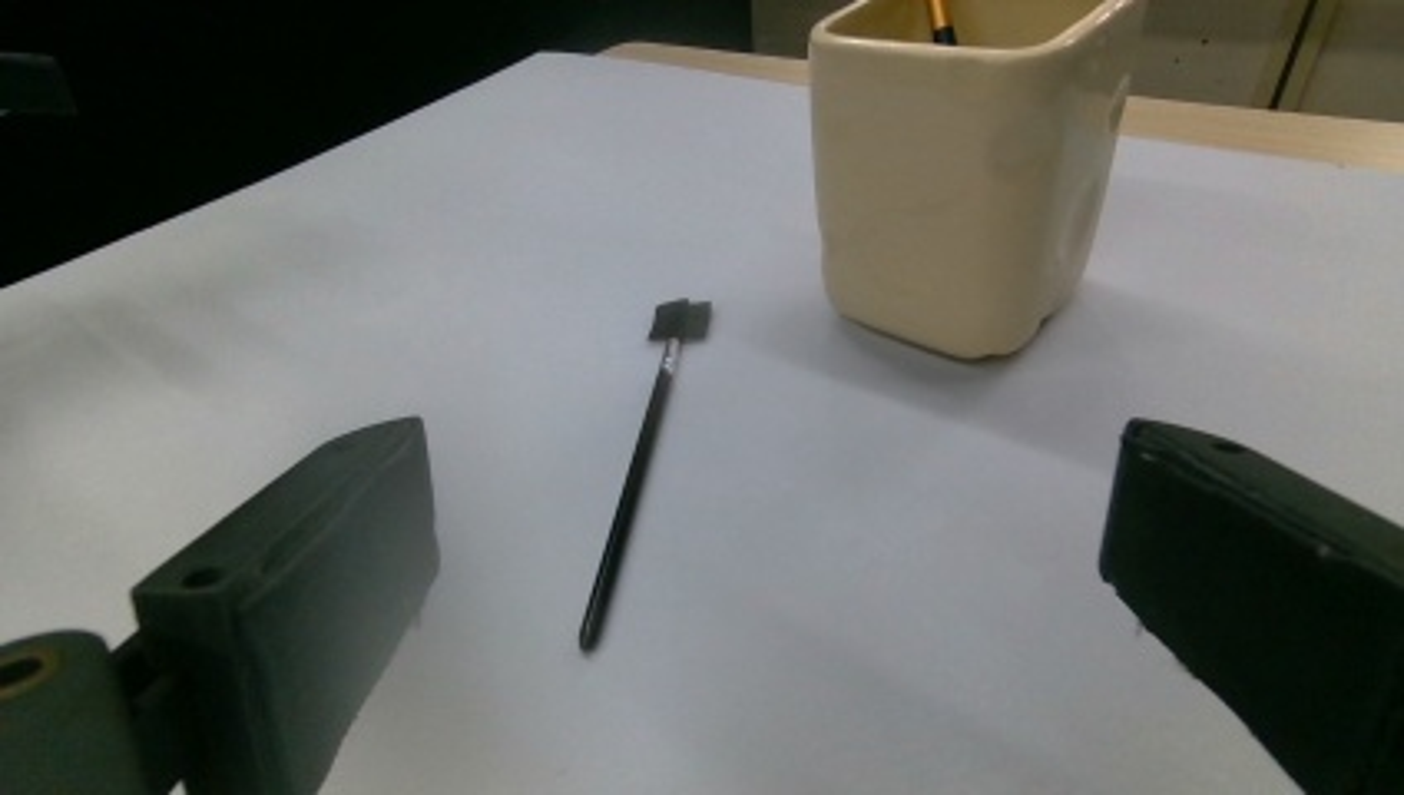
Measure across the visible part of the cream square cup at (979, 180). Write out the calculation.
Actual size ≈ 9.6 cm
Edges: (816, 180), (1107, 180)
Size in pixels = 1107 − 816 = 291 px
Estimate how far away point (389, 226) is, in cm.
42.7
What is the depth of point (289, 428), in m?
0.298
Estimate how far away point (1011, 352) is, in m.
0.262
